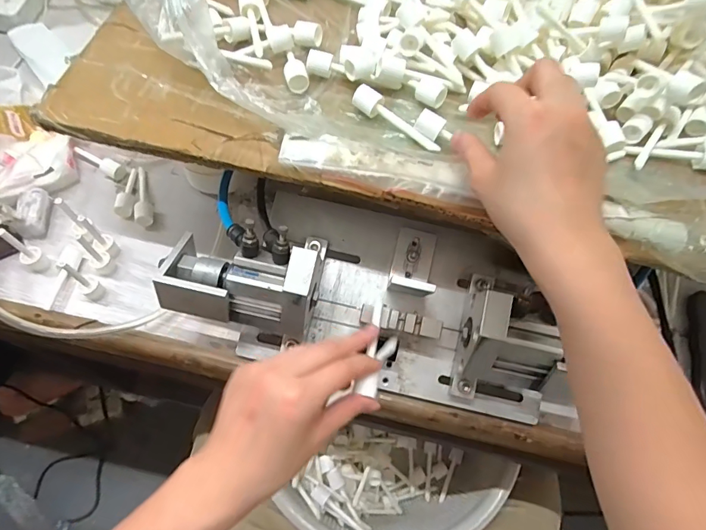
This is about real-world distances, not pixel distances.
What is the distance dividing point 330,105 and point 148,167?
263 millimetres

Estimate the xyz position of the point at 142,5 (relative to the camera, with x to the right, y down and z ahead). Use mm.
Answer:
(-180, -222, 364)

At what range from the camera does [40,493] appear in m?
0.953

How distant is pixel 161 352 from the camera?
399mm

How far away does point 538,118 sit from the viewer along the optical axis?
234 mm

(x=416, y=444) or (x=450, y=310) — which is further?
(x=416, y=444)

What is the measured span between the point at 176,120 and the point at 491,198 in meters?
0.260

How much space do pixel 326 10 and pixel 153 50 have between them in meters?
0.169

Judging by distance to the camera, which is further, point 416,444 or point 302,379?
point 416,444

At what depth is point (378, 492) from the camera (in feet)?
1.982

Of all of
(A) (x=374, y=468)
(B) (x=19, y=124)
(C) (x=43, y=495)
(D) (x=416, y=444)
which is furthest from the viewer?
(C) (x=43, y=495)

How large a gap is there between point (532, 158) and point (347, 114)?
0.563 ft

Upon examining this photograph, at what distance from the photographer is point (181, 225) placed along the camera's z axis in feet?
1.568

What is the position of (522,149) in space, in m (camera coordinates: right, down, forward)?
(0.095, -0.064, 0.237)

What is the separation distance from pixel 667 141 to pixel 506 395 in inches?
10.17

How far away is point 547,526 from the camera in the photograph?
0.533 metres

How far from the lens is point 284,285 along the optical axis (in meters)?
0.333

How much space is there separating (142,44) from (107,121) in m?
0.090

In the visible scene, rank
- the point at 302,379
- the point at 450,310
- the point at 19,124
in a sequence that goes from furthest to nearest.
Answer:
the point at 19,124 → the point at 450,310 → the point at 302,379

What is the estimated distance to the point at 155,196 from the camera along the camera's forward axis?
48.0 centimetres

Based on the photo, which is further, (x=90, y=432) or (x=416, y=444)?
(x=90, y=432)

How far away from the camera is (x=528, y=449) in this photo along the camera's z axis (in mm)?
387

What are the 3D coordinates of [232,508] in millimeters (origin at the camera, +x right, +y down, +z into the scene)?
(-72, 144, 253)
